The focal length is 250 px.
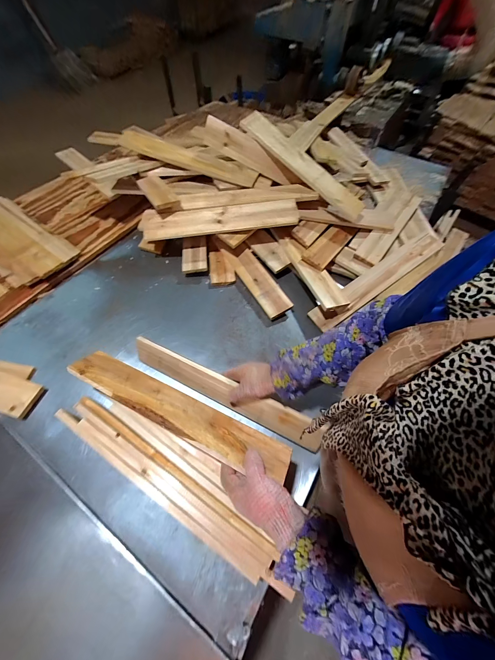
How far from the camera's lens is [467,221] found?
1675 mm

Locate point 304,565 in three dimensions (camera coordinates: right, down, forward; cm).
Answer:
(7.0, 29.2, 31.1)

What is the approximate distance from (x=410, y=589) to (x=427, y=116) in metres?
2.00

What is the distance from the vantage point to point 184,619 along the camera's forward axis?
1.435ft

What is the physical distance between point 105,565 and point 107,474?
0.15 m

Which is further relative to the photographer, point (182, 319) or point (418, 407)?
point (182, 319)

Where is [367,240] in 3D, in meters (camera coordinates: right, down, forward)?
(0.399, -0.299, 0.815)

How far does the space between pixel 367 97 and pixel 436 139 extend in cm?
67.9

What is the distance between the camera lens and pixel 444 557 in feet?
0.52

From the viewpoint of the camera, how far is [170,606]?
0.45 m

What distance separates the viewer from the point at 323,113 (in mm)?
1020

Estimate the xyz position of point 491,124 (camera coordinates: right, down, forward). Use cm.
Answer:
(137.3, -116.1, 136.0)

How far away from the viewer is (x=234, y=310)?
2.481 ft

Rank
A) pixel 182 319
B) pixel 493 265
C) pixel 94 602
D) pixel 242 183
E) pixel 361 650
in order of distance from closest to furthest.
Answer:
pixel 493 265 < pixel 361 650 < pixel 94 602 < pixel 182 319 < pixel 242 183

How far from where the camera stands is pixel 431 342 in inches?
9.09

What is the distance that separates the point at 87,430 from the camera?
19.88 inches

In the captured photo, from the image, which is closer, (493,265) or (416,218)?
(493,265)

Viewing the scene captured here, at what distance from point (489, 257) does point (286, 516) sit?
378 millimetres

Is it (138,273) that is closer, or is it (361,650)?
(361,650)

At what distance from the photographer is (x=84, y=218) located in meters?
0.90

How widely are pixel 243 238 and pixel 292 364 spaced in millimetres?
462

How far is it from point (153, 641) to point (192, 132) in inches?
61.49

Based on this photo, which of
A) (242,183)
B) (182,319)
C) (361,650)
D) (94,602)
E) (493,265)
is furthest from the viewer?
(242,183)
